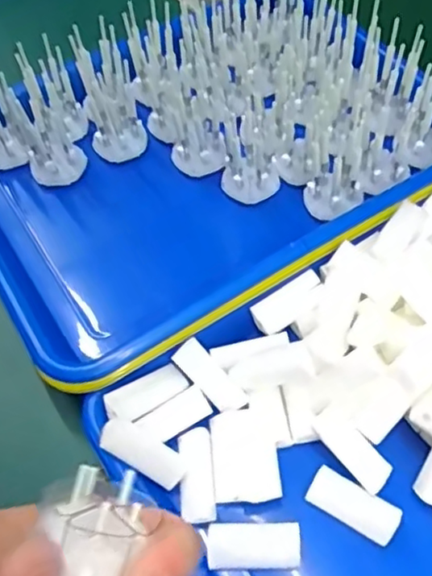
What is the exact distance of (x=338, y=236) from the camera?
37.1cm

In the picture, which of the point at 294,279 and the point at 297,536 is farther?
the point at 294,279

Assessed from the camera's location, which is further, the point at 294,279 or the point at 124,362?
the point at 294,279

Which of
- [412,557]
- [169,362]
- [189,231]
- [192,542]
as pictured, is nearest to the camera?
[192,542]

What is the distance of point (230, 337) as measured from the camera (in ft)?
1.19

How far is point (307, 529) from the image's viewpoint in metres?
0.32

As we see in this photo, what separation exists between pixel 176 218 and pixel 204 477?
186mm

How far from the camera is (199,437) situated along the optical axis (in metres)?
0.34

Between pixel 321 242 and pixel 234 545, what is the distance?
0.568 ft

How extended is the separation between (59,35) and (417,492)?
0.61 meters

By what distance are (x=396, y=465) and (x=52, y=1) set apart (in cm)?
59.1

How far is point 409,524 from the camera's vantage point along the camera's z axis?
1.028ft

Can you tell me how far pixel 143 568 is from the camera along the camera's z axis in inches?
7.18

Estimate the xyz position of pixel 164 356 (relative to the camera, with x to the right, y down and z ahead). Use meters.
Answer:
(-0.029, 0.038, 0.346)

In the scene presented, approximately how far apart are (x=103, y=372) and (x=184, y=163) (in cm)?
17.0

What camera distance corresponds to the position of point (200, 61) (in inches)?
18.49

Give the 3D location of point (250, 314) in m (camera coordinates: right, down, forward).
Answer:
(0.020, 0.015, 0.364)

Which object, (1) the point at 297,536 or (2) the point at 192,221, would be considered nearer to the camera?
(1) the point at 297,536

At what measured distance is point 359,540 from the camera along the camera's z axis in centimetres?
31.3

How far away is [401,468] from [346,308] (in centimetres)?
9.5

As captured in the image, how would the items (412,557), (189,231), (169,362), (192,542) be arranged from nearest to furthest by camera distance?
(192,542) < (412,557) < (169,362) < (189,231)

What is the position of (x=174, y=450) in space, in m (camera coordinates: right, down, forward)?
(-0.022, 0.086, 0.331)

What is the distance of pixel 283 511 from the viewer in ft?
1.05
